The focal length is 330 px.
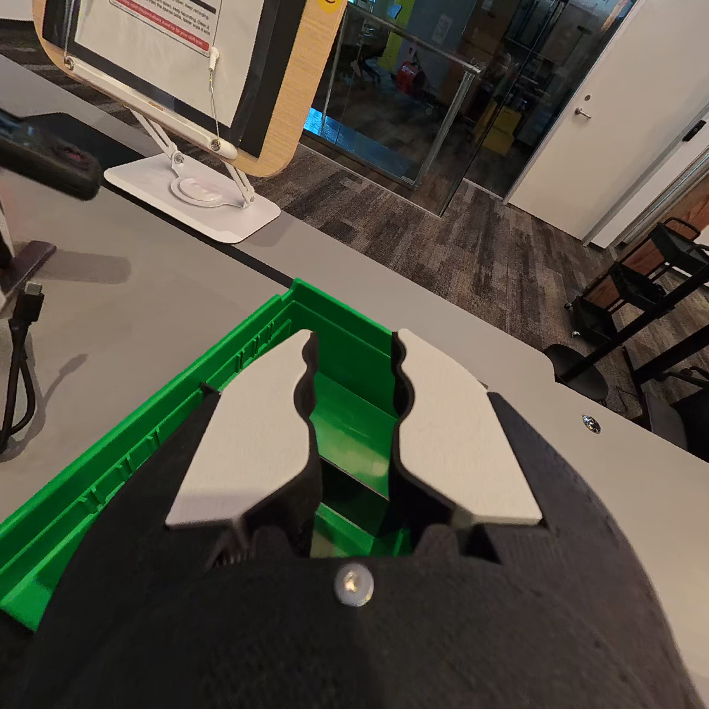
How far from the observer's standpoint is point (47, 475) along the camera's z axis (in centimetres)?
25.9

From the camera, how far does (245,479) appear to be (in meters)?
0.071

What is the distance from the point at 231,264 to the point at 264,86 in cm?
21.1

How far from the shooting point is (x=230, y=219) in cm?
52.7

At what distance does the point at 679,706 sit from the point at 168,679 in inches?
2.53

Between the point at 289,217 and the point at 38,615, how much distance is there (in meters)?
0.568

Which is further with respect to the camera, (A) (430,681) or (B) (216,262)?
(B) (216,262)

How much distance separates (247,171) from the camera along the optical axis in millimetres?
403

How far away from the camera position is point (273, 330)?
339mm

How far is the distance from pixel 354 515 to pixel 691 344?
2.410 metres

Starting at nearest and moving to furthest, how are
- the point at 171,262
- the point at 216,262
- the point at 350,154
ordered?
the point at 171,262 → the point at 216,262 → the point at 350,154

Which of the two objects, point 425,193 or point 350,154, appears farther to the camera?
point 425,193

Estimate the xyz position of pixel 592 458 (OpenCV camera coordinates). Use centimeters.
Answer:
(36.8, 16.1, 51.4)

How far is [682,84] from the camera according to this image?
8.557ft

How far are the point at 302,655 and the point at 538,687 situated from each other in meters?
0.029

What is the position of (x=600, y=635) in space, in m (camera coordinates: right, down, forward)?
(0.035, 0.040, 0.048)

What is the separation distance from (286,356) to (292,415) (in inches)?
1.10

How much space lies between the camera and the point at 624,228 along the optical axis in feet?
10.819

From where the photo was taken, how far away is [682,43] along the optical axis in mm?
2476

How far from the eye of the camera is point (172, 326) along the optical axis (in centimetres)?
37.7

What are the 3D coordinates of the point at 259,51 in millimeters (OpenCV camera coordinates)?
(-102, -321, 350)

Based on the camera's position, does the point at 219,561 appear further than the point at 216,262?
No

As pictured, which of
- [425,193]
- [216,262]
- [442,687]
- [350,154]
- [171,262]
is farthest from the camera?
[425,193]
